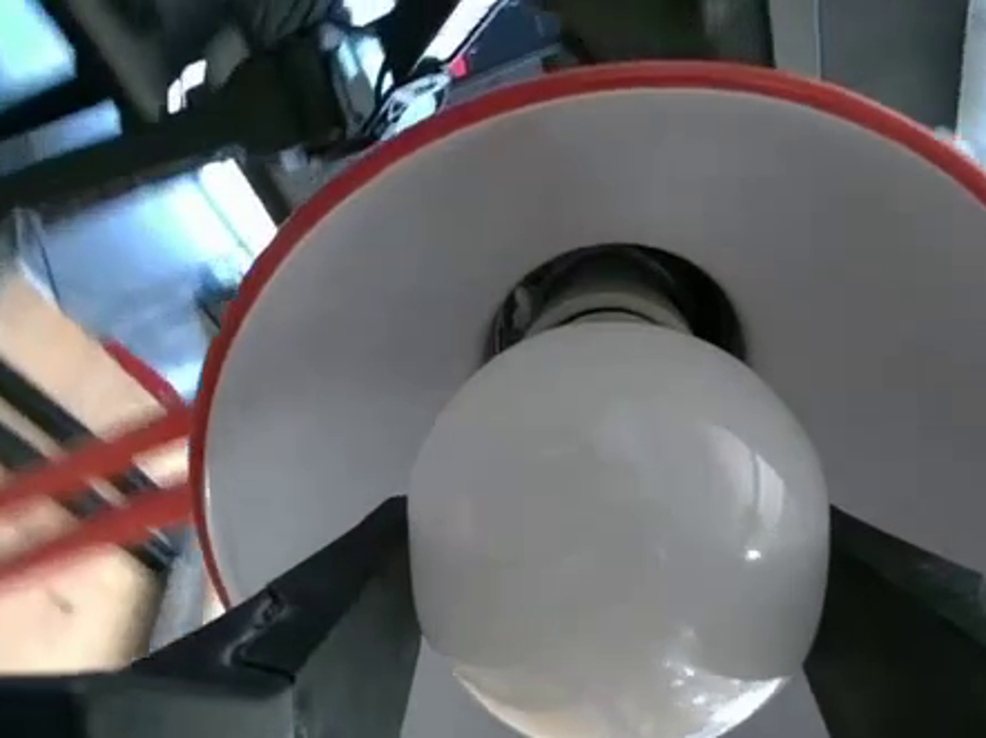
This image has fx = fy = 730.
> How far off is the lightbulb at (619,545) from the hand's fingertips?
3.0 cm.
